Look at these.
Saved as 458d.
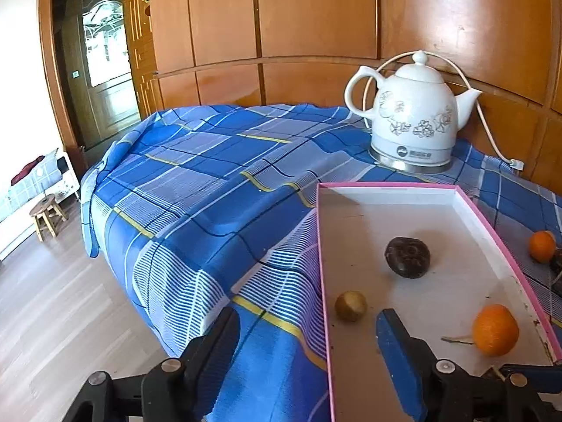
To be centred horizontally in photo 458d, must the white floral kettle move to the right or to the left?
left
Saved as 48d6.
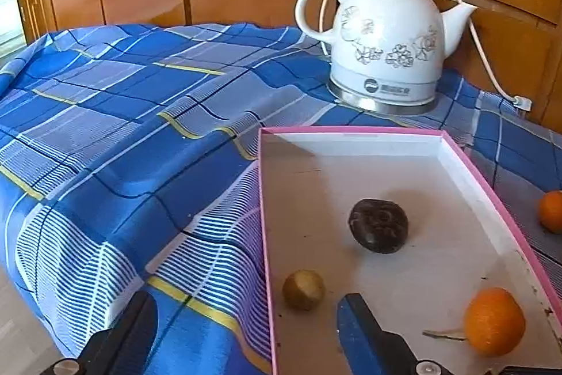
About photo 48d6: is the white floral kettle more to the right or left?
right
